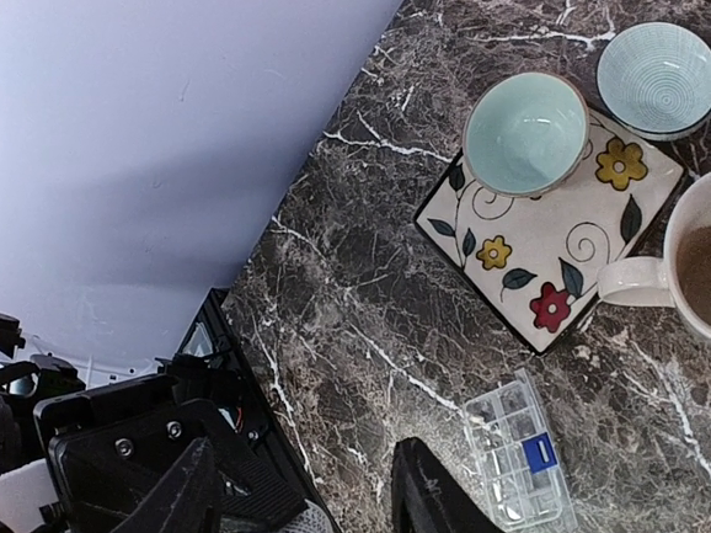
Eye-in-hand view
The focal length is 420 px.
Q: Which way — left or right — should the gripper slide to line up with the floral square tile @ [532, 255]? Format: JSON
A: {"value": "right"}
Q: Tell me: left or right, which way does the teal bowl @ [527, 129] have to move in this photo to be in line with the gripper? Format: JSON
A: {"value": "left"}
Q: with the floral square tile @ [532, 255] as reference, is the teal bowl @ [527, 129] up or down in the image
Format: JSON
A: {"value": "up"}
